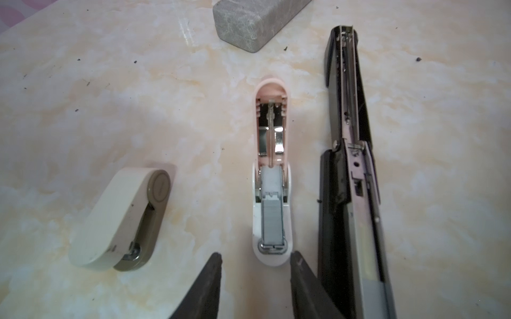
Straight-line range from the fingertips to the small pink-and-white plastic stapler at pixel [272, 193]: 4.4 centimeters.
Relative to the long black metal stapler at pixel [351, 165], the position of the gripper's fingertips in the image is lower.
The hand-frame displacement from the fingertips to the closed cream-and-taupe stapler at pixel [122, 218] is 7.6 centimeters left, 1.2 centimeters up and 1.8 centimeters forward.
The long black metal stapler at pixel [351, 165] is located 8.5 centimeters from the end effector's fingertips.
